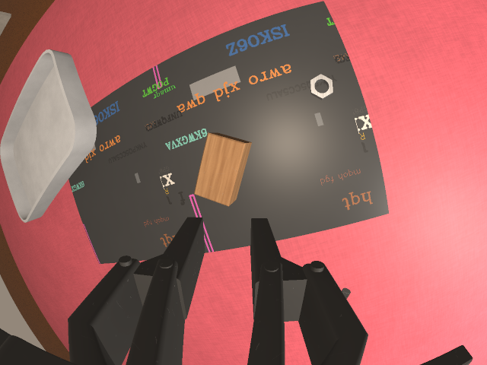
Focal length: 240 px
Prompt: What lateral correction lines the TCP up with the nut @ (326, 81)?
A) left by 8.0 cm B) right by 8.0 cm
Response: B

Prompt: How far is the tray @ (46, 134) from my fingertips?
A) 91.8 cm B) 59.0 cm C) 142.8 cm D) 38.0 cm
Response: D

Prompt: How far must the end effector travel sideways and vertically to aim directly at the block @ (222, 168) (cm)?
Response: Left by 1.0 cm / up by 1.4 cm

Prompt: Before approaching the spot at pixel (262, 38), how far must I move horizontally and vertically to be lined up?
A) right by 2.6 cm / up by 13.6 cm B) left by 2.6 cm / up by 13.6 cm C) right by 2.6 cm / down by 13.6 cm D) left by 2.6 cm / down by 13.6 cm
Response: A

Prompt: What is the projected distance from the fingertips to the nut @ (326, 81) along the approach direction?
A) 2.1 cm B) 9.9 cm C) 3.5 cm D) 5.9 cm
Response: B

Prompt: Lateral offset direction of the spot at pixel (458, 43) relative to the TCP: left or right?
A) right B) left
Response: A

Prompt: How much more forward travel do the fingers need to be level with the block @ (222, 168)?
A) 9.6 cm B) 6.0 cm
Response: A

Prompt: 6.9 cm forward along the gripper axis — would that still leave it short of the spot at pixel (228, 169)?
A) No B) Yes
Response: B

